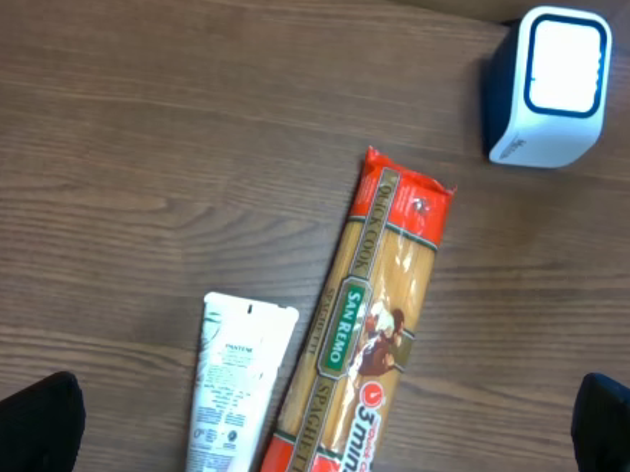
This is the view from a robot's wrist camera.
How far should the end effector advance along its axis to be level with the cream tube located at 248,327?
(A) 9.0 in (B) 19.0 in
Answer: A
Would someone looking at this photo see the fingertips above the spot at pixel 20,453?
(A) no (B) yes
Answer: B
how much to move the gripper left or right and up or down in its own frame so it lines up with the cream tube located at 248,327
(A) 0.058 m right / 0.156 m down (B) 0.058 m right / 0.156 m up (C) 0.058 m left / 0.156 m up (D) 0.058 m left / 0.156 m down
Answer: D
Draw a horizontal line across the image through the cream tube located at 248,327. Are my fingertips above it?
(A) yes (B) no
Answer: B
